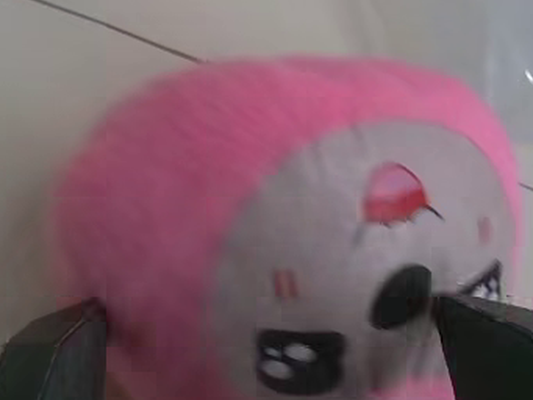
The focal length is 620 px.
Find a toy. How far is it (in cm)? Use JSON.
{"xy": [308, 305], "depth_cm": 8.9}
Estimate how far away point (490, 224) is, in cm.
10.4
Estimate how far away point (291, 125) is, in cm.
8.9
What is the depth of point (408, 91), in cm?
10.2
